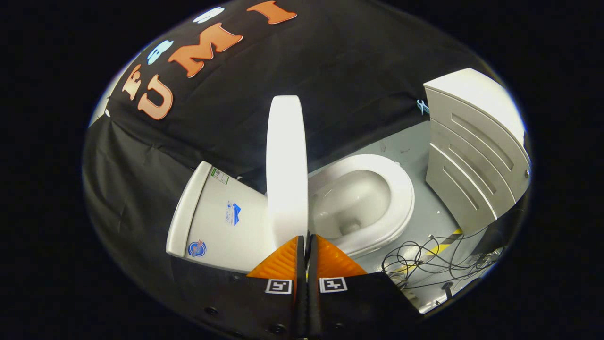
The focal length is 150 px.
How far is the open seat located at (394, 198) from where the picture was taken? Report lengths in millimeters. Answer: About 355mm from the camera.
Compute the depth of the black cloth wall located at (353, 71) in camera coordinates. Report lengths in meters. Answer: 0.657m.
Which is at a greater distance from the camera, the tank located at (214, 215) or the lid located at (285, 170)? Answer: The tank is the farther one.
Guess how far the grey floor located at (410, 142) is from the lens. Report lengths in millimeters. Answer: Close to 880mm.
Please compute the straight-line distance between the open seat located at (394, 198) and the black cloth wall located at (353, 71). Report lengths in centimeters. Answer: approx 82.1cm
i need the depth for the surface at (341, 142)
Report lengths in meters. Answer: The depth is 1.103m.
